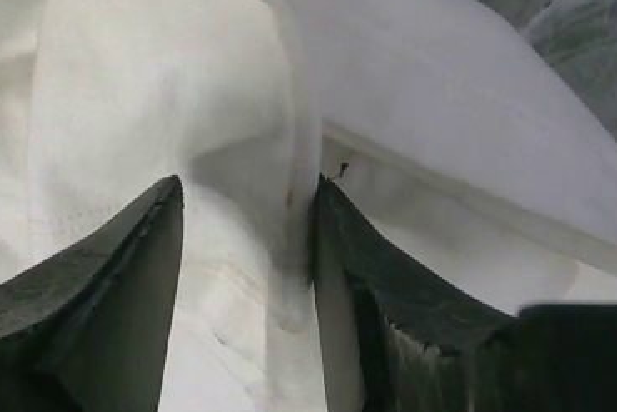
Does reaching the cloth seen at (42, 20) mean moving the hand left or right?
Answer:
left
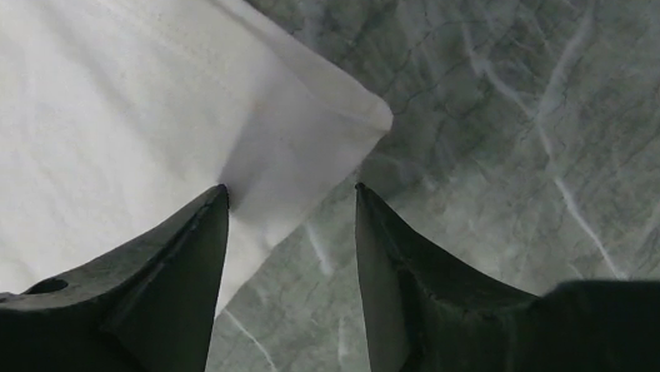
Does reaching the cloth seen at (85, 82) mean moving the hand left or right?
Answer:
left
